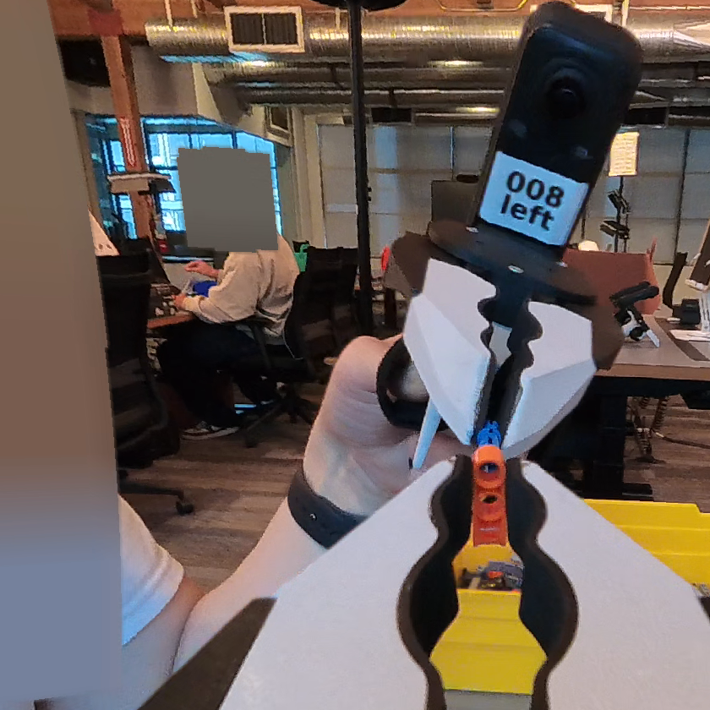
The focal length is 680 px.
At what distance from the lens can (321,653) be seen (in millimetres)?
81

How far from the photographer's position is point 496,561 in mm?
667

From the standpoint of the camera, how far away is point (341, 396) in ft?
0.996

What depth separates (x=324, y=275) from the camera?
12.679 ft

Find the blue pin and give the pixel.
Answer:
(486, 436)

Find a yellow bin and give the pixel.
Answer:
(698, 560)

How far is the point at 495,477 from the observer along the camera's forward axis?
14.0 cm

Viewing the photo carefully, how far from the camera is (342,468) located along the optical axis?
33.1cm

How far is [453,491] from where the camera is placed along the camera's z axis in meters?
0.118
